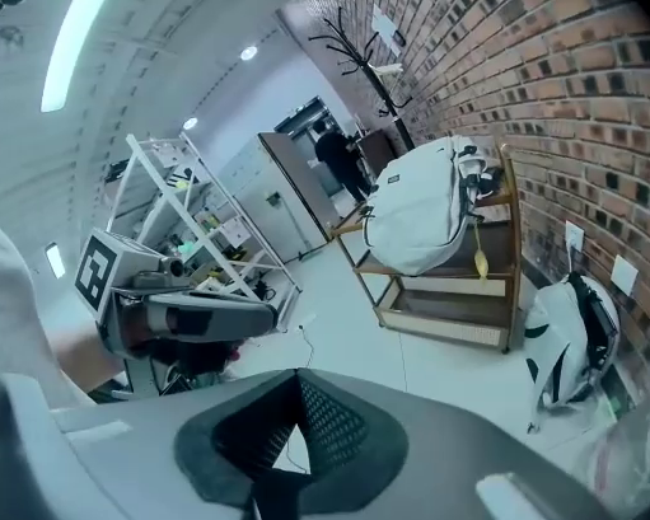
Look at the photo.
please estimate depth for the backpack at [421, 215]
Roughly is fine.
0.5 m.
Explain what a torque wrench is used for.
A torque wrench is used to tighten a nut or bolt to a specific torque.
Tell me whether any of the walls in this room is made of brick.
Yes, the wall on the right is brick.
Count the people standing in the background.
Just one person.
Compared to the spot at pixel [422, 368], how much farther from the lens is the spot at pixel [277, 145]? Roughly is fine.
1.8 m.
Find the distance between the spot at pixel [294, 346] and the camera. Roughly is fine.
1.4 m.
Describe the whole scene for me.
This is a tilted, wide-angle view of an indoor room with a pale floor, a curved white ceiling and a brick wall on the right. A wooden cart holds a large pale bag, another bag sits on the floor by the wall, and a cluttered white shelving unit stands on the left. Someone in dark clothes is in the background, and parts of a gripper fill the foreground.
